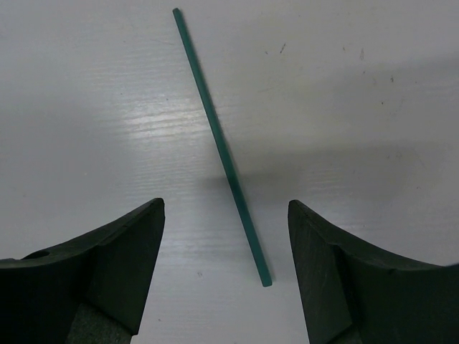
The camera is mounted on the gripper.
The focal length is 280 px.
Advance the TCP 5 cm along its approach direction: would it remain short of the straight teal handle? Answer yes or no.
no
